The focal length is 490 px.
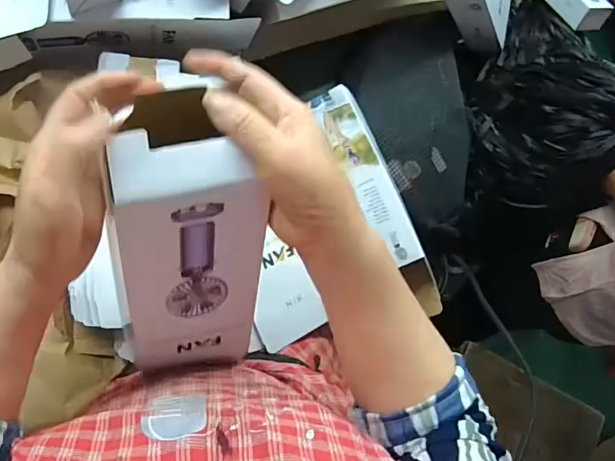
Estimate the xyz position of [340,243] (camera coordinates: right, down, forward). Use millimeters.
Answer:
(20, 8, 297)

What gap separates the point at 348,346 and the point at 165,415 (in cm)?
13.7

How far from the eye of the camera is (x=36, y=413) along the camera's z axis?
403mm

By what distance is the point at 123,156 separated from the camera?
24.2 cm

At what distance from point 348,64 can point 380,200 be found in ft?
0.717

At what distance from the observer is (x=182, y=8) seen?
0.419m

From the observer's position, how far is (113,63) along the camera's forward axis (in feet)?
1.384

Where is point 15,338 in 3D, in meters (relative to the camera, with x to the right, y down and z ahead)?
(-0.164, 0.061, 0.237)

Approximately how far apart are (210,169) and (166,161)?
0.99 inches

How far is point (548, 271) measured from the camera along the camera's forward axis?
1.933 ft

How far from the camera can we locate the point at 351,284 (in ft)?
1.023

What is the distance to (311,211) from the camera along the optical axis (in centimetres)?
28.7

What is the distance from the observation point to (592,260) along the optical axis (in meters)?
0.533

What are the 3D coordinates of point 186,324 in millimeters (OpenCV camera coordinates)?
(-92, 72, 363)

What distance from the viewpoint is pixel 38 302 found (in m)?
0.236
